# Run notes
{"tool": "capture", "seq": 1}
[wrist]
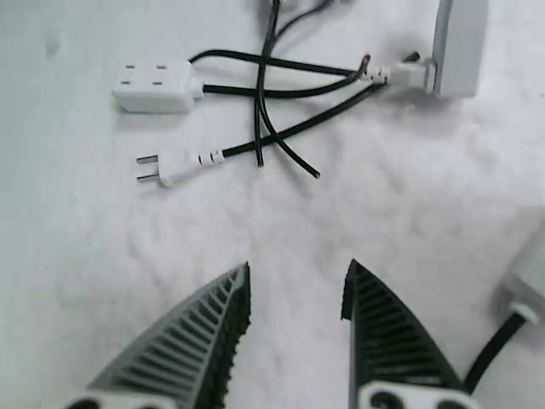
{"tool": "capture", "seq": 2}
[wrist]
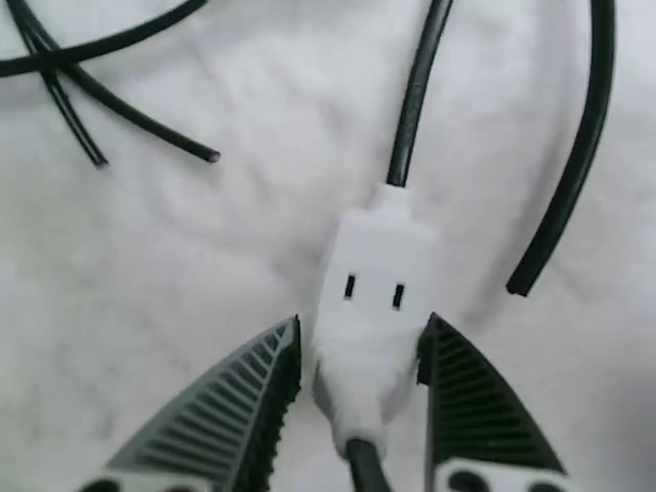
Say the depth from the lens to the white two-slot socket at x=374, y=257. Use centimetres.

Somewhere near 11.1 centimetres.

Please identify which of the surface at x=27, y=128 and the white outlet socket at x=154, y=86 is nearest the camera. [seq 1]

That would be the white outlet socket at x=154, y=86.

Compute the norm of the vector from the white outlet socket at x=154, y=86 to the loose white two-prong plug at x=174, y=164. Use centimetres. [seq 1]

About 5.3 centimetres apart.

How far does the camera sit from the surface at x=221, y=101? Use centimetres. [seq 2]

About 12.8 centimetres from the camera.

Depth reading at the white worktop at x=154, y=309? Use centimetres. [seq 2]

I'd estimate 14.1 centimetres.

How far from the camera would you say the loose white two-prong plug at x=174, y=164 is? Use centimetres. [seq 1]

Its depth is about 22.3 centimetres.

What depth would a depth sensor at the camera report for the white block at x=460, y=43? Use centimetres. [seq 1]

It's 17.8 centimetres away.

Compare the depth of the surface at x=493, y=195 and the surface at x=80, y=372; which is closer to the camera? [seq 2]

I'd say the surface at x=493, y=195.

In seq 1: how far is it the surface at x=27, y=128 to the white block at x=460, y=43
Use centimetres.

Roughly 28.0 centimetres in a straight line.

